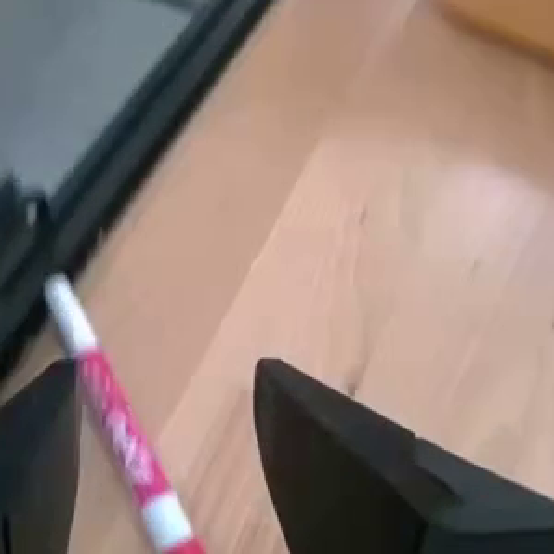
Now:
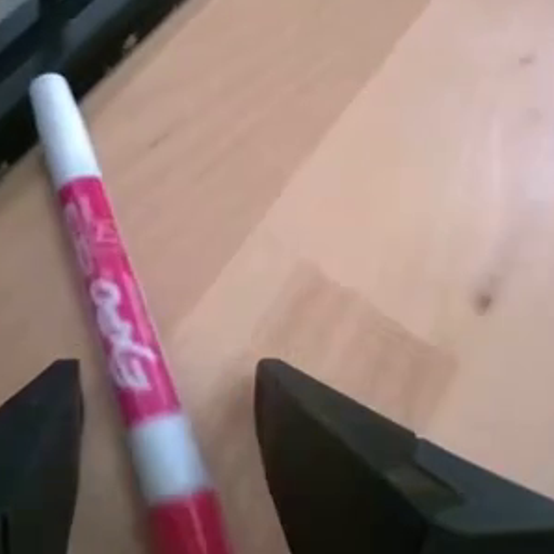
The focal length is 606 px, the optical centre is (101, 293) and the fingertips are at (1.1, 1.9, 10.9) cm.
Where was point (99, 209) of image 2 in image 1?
[104, 370]
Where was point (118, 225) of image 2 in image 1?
[117, 376]
